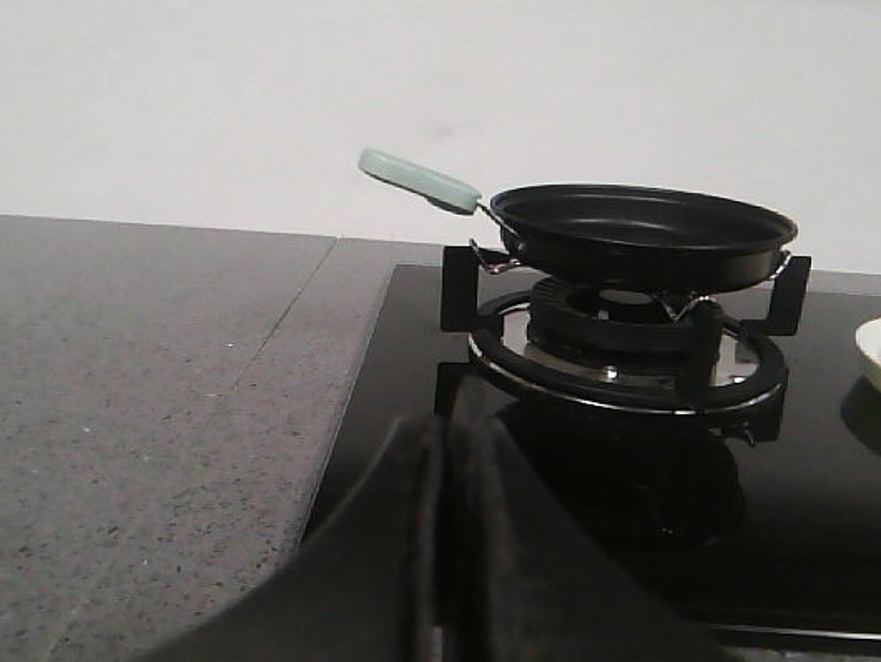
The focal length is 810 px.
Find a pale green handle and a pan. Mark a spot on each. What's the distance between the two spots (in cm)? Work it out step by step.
Pale green handle: pixel (449, 193), depth ≈ 41.6 cm
Pan: pixel (657, 227), depth ≈ 51.3 cm
Gap in the image plane ≈ 13.0 cm
Depth gap = 51.3 - 41.6 = 9.7 cm
Total distance = √(gap in the image plane² + depth gap²) = √(13.0² + 9.7²) = 16.2 cm
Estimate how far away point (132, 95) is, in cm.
70.0
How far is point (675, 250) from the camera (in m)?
0.387
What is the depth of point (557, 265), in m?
0.408
